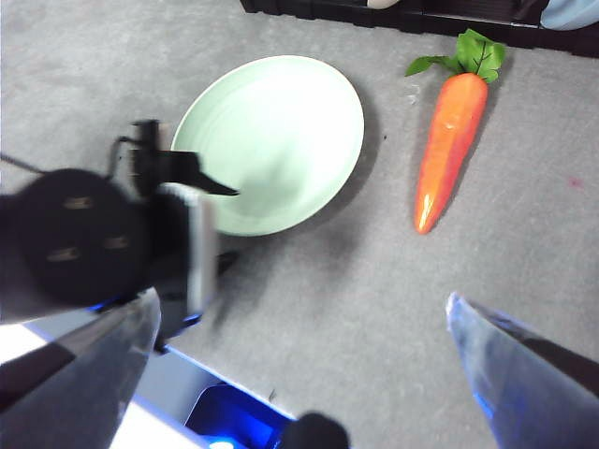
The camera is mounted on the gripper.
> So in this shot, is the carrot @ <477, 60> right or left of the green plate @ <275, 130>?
Right.
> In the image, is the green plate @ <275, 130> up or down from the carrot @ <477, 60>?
Down.
